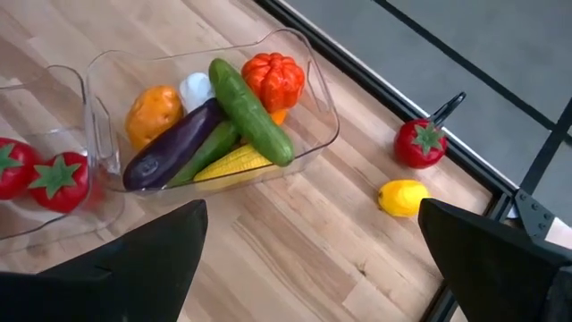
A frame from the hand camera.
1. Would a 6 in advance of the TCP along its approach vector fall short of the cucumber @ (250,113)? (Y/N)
Y
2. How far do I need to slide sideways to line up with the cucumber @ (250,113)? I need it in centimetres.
5.5 cm left
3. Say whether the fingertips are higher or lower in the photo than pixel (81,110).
Lower
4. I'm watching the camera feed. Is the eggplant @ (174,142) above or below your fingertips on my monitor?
Above
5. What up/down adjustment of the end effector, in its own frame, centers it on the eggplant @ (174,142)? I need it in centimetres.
3.6 cm down
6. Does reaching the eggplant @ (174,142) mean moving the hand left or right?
Left
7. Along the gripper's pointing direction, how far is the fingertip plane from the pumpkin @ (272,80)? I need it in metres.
0.272 m
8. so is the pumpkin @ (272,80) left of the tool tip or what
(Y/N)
Y
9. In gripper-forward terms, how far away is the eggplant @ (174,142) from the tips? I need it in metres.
0.212 m
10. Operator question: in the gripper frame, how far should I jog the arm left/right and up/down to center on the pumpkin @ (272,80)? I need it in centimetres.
3.4 cm left / 2.6 cm up
